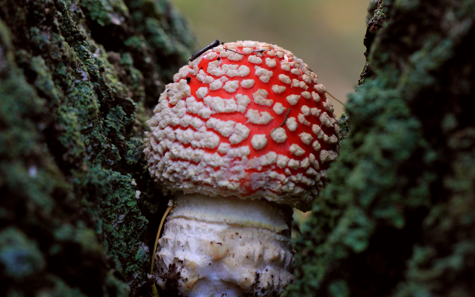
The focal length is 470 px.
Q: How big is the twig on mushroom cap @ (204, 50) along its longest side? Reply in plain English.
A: 12 millimetres, roughly.
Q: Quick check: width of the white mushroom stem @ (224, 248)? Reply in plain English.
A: Around 41 millimetres across.
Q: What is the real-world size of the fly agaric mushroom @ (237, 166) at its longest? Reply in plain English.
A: Somewhere around 78 millimetres.
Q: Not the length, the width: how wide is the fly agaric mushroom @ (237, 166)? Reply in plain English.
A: Roughly 54 millimetres.
